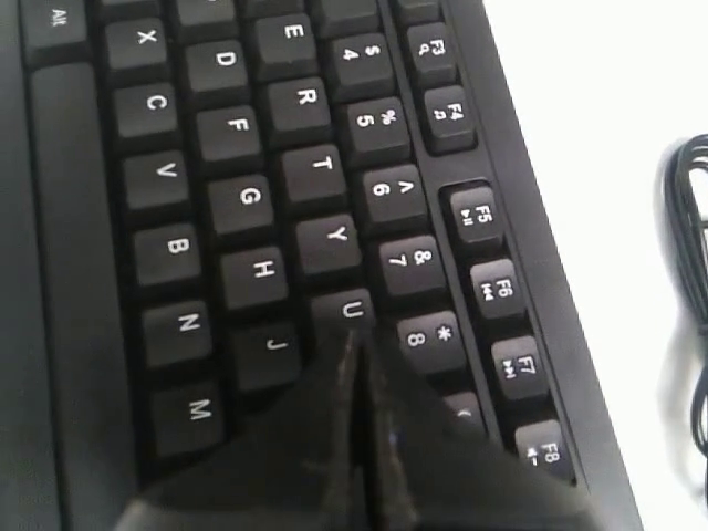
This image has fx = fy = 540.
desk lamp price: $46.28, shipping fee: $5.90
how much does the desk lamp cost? the desk lamp costs $46.28.
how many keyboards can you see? just one
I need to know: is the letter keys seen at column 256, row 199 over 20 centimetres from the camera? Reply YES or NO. NO
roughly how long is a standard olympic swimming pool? an olympic swimming pool is 50 meters long.
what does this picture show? a close-up of a black computer keyboard turned sideways on a white surface, with a coiled black cable off to the right and a dark gripper at the bottom.
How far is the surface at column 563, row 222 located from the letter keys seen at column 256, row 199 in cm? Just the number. 9.1
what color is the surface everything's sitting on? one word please white
